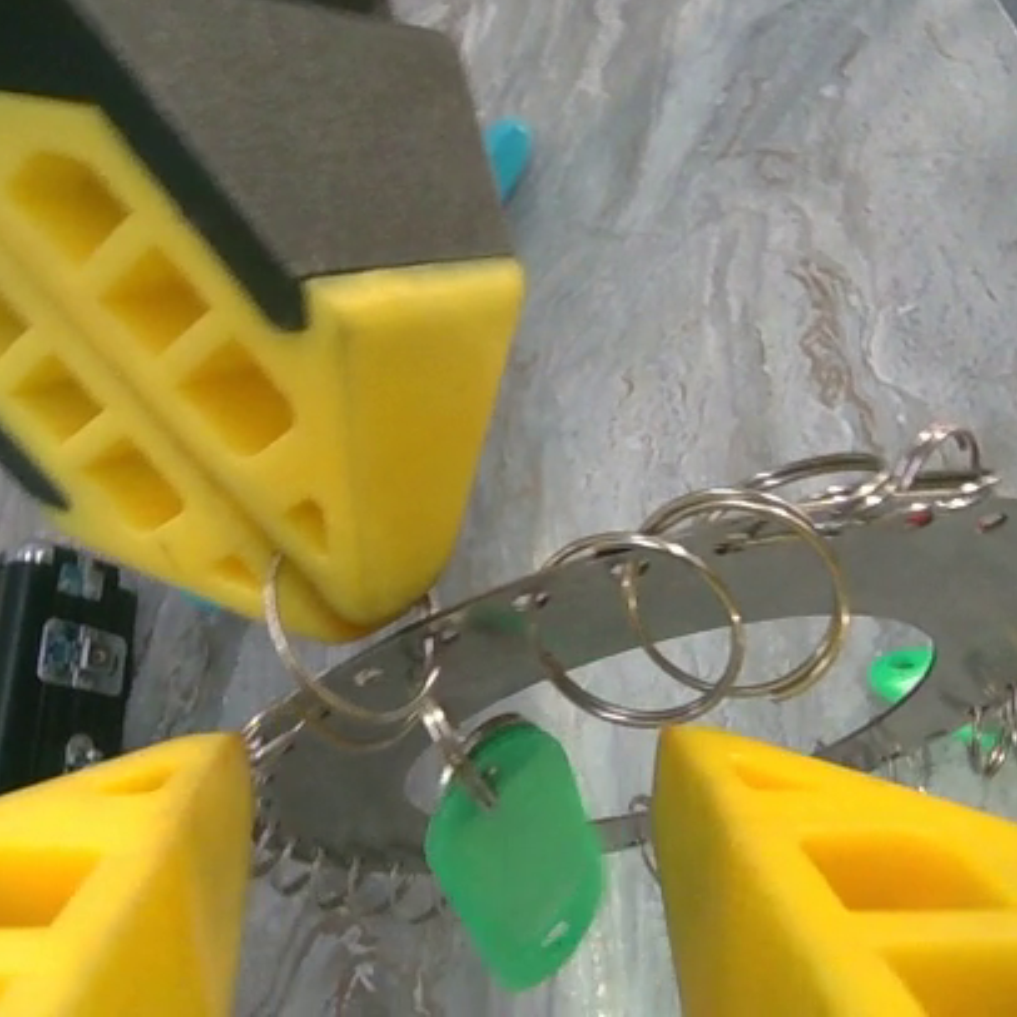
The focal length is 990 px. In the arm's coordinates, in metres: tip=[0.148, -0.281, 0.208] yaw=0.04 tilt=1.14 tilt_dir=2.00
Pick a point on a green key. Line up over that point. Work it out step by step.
Green key: pixel (517, 837)
Going straight down, the gripper lands at: (997, 915)
Gap right in the image ≈ -0.012 m
Gap up in the image ≈ -0.001 m
Image right, in the arm's axes = (cos(yaw), sin(yaw)) = (cos(0.04), sin(0.04)) = (0.999, 0.040)
Image up, in the arm's axes = (-sin(yaw), cos(yaw)) = (-0.040, 0.999)
Move = gap right × image right + gap up × image up = -0.012 × (0.999, 0.040) + (-0.001) × (-0.040, 0.999) = (-0.012, -0.001) m
New position = tip + move = (0.148, -0.281) + (-0.012, -0.001) = (0.136, -0.282) m
Length of the move = √((-0.012)² + (-0.001)²) = 0.012 m
Lined up already (within 0.02 m)? 0.012 < 0.02, so yes
